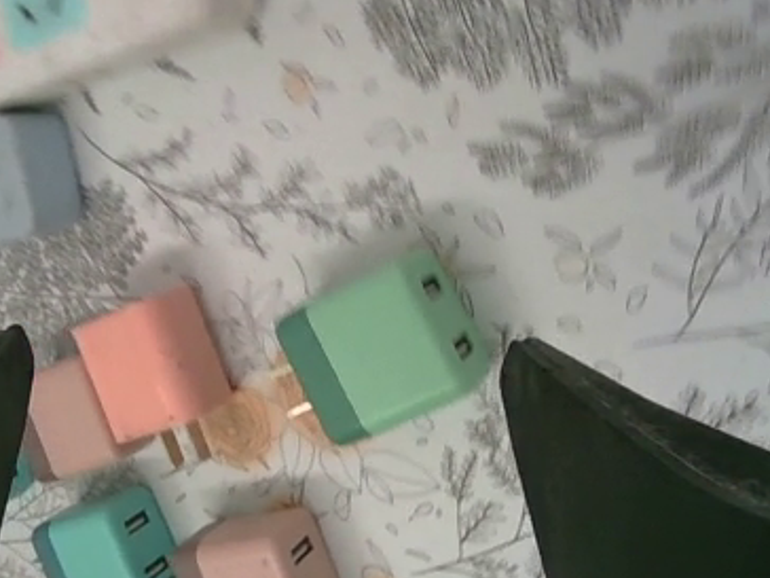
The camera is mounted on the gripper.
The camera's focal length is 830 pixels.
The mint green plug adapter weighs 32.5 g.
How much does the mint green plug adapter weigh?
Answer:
The mint green plug adapter weighs 32.5 g.
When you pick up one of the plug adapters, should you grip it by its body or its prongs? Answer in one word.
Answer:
Body
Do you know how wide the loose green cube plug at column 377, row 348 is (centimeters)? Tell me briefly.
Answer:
For the loose green cube plug at column 377, row 348, the width is 5.1 centimetres.
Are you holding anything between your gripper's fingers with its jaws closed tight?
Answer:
No, they're open.
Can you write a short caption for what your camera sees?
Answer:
Colourful plug adapters lie scattered on a surface printed with plants.
